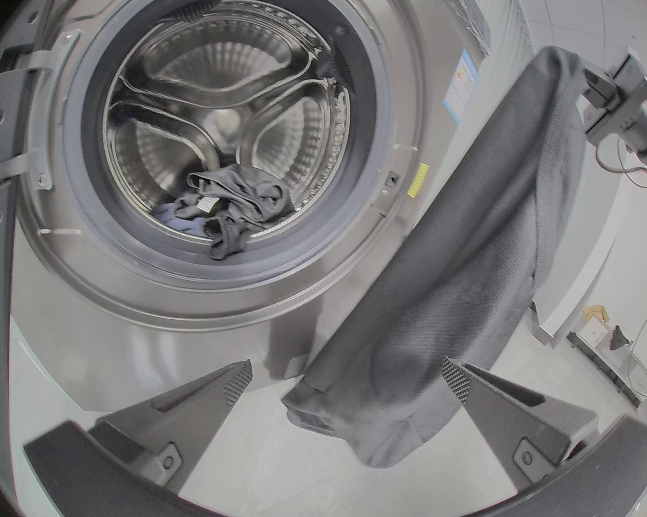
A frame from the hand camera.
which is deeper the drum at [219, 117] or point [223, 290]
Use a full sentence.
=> As for the drum at [219, 117] and point [223, 290], the farther away is the drum at [219, 117].
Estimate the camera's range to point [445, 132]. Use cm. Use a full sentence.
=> The distance from the camera to point [445, 132] is 25.5 cm.
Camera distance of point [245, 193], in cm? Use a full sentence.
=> From the lens, point [245, 193] is about 30.9 cm away.
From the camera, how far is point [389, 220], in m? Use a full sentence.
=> Point [389, 220] has a depth from the camera of 0.303 m.
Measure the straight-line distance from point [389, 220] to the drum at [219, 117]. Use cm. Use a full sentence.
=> Point [389, 220] and the drum at [219, 117] sit about 38.4 cm from each other.
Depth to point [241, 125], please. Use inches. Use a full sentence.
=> Point [241, 125] appears at a camera distance of 14.2 in.
